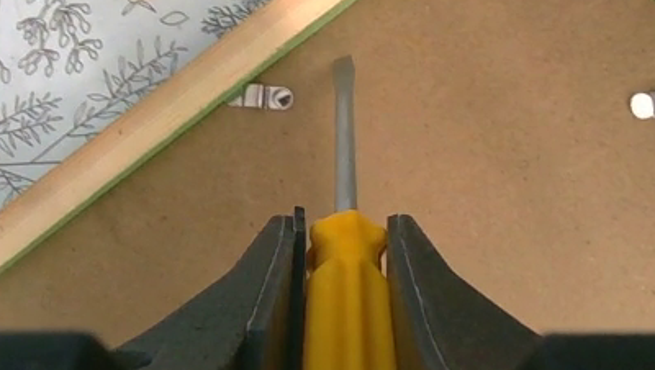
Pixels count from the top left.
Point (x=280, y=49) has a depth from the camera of 8.9 inches.
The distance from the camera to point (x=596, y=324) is 8.7 inches.
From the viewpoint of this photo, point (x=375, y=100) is 9.0 inches away.
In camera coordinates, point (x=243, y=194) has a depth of 9.2 inches.
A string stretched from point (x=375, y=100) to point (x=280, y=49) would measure 1.4 inches.
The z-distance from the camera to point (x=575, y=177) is 8.7 inches.
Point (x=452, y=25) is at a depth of 8.9 inches.
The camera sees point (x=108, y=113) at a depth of 9.9 inches.
